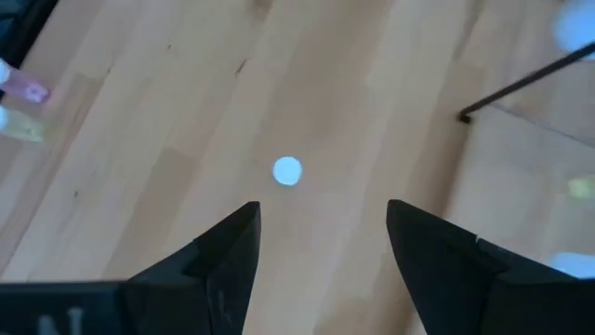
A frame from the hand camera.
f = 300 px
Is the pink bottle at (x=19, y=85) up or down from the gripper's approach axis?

up

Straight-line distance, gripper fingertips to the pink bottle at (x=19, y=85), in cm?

about 37.9 cm

